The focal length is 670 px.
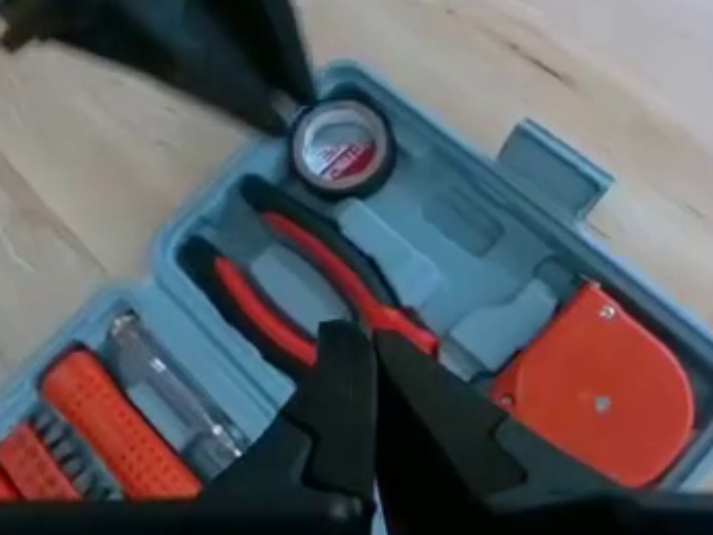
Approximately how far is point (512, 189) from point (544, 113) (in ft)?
0.16

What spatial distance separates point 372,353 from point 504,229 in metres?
0.19

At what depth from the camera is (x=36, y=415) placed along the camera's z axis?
0.27 metres

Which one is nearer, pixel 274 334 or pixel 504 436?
pixel 504 436

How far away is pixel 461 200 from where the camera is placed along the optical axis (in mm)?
277

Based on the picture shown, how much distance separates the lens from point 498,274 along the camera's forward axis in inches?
10.42

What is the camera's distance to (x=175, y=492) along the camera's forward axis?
246 millimetres

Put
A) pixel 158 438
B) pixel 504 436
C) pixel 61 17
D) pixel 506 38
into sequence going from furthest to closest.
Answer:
1. pixel 506 38
2. pixel 158 438
3. pixel 61 17
4. pixel 504 436

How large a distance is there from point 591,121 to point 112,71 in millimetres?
225

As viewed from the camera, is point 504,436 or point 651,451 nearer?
point 504,436

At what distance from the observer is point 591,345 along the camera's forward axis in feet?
0.78

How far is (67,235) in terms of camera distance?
0.30 m

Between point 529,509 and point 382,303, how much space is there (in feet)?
0.67

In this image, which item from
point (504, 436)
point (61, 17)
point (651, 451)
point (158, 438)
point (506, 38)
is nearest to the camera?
point (504, 436)

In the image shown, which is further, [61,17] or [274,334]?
[274,334]

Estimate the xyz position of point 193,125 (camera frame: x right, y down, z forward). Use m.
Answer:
(-0.076, -0.066, 0.311)

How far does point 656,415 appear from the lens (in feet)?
0.74

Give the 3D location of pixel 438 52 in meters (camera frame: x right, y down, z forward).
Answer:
(0.036, -0.097, 0.306)

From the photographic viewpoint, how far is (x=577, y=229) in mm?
252

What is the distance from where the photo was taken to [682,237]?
0.27 metres

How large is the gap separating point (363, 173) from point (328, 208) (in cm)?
2.1

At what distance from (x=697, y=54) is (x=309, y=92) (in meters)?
0.18

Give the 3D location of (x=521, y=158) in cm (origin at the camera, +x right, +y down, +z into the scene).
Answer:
(6.1, -4.1, 25.7)
